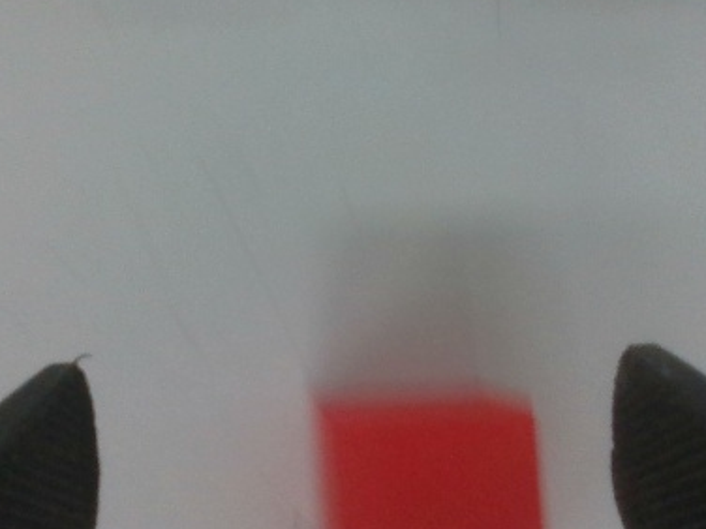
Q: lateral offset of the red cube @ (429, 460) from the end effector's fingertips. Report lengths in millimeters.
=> Right: 19 mm.
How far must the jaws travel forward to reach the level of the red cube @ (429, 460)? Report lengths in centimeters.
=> 6.8 cm.
